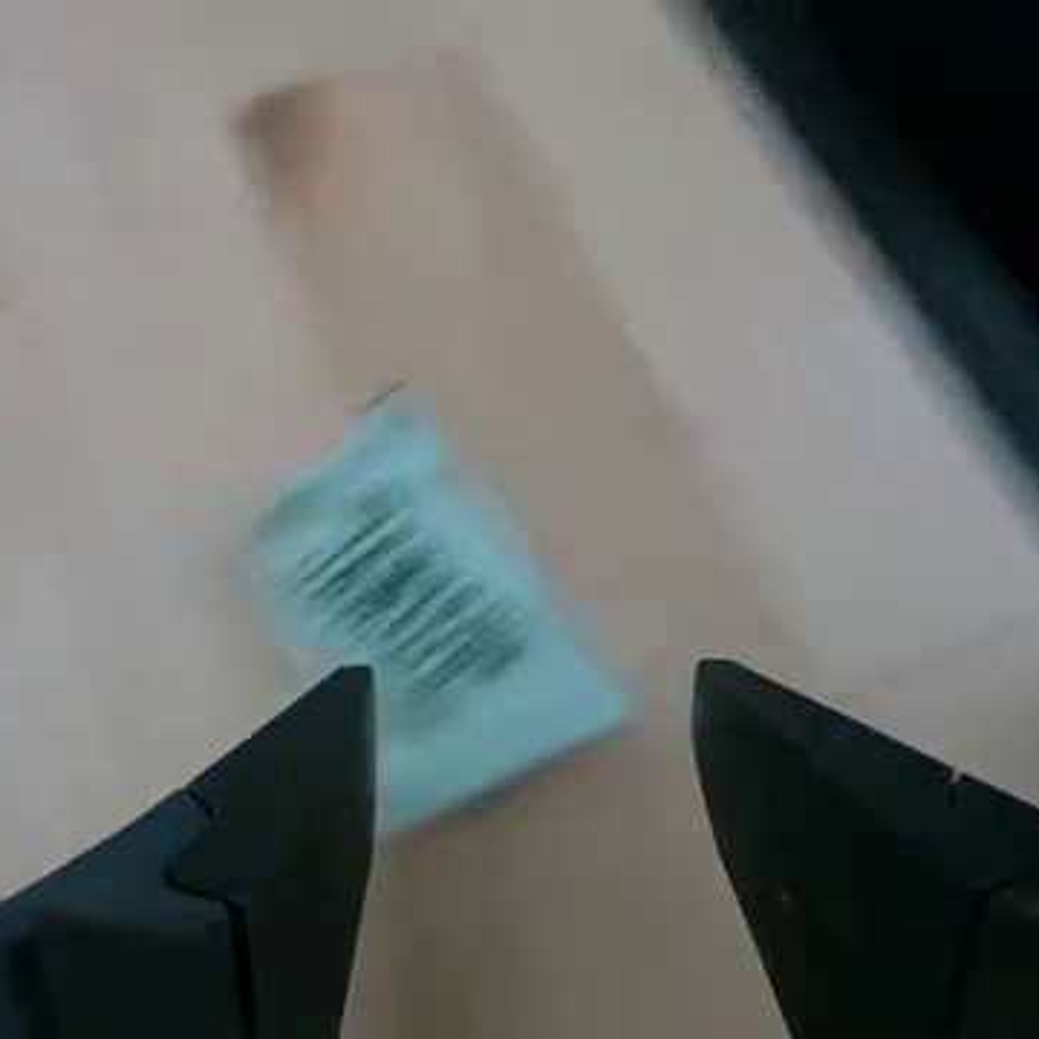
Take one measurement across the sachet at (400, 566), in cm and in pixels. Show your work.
True size ≈ 5.0 cm
Endpoints: (339, 446), (510, 780)
Apparent size = √((510 − 339)² + (780 − 446)²) = 375 px
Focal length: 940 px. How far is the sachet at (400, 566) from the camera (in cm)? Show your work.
Distance from the camera = focal length × true size ÷ apparent size = 940 × 5.0 ÷ 375 = 12.5 cm
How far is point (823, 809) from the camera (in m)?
0.076
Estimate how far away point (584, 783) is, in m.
0.116
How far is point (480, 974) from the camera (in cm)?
10.7
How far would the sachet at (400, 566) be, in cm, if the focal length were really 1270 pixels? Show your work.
Distance from the camera = focal length × true size ÷ apparent size = 1270 × 5.0 ÷ 375 = 16.9 cm
